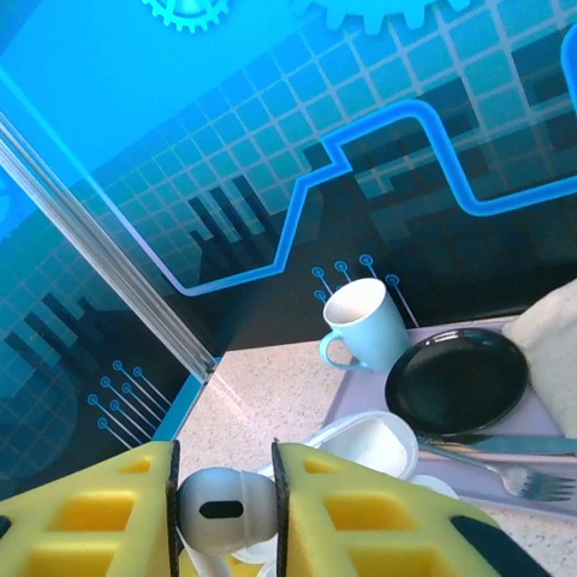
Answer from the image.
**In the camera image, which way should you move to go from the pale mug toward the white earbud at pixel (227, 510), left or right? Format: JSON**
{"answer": "left"}

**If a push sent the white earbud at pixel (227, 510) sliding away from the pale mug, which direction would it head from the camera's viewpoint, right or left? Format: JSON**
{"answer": "left"}

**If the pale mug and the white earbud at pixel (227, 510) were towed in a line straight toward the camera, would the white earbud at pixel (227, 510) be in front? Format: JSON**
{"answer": "yes"}

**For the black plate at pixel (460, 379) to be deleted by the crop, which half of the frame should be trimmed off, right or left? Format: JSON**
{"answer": "right"}

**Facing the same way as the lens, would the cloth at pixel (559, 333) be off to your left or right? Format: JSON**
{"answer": "right"}

